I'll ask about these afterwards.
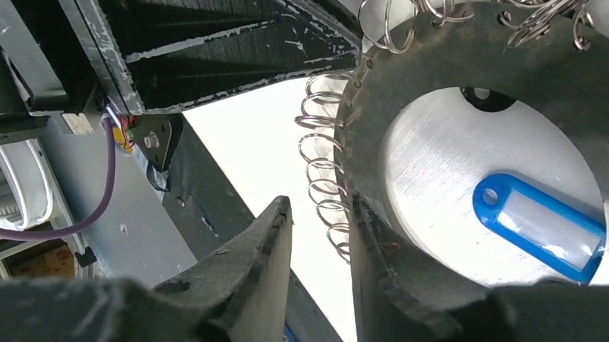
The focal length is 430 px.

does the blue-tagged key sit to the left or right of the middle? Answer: Right
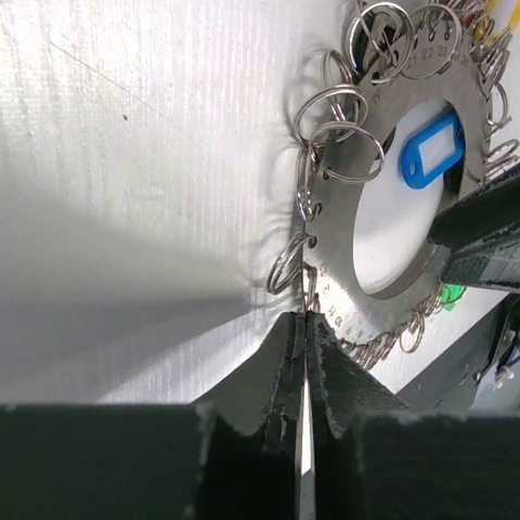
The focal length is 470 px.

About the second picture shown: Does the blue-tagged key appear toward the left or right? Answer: Right
